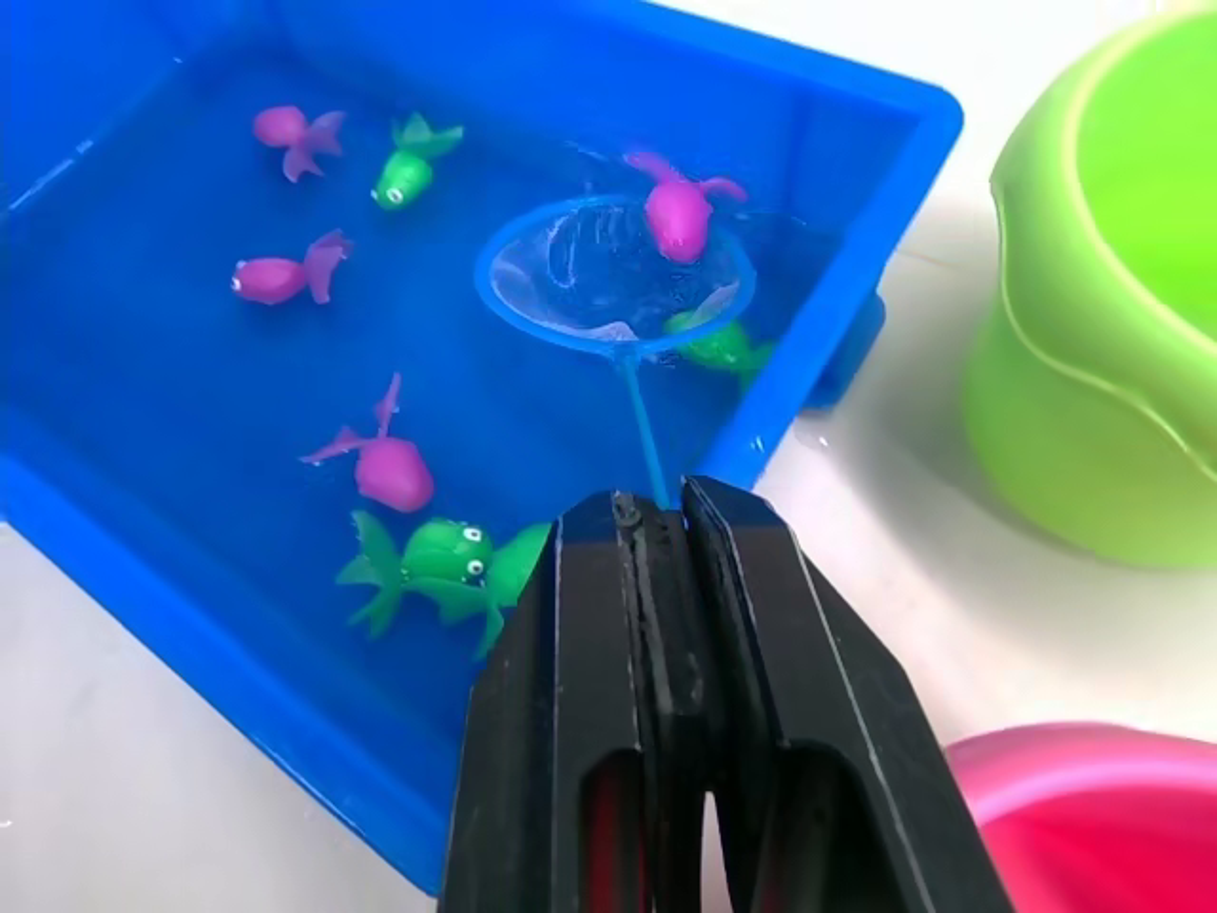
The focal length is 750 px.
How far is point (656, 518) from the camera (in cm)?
8.2
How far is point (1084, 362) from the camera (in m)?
0.13
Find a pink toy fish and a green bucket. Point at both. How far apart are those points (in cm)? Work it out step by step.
Pink toy fish: at (677, 210), depth ≈ 20.4 cm
Green bucket: at (1092, 369), depth ≈ 13.3 cm
Gap across the image ≈ 8.6 cm
Depth gap = 20.4 - 13.3 = 7.1 cm
Distance = √(gap across the image² + depth gap²) = √(8.6² + 7.1²) = 11.2 cm
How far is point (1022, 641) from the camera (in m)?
0.19
